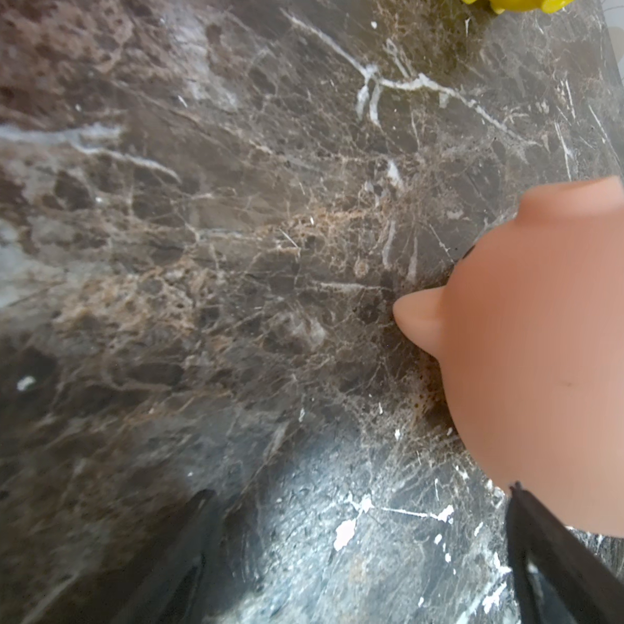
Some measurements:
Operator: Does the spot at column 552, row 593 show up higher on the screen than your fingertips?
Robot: no
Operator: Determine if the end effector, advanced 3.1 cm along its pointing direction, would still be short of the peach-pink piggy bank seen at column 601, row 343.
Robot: no
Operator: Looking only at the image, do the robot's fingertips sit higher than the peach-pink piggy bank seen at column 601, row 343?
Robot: no
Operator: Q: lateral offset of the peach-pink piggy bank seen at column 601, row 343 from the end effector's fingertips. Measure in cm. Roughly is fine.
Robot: right by 7 cm
